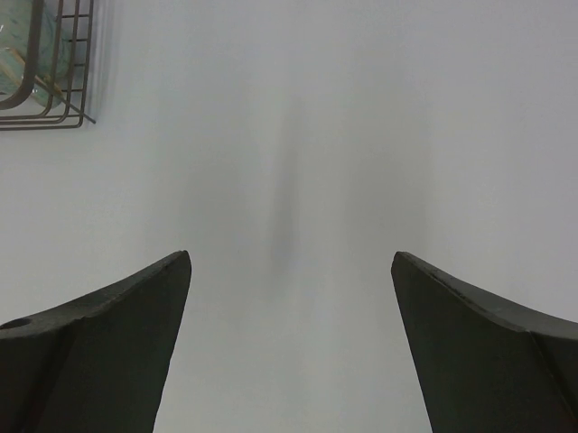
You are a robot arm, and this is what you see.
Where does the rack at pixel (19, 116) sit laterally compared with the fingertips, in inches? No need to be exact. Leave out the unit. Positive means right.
-12

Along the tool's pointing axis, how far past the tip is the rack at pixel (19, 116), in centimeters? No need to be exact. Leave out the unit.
24

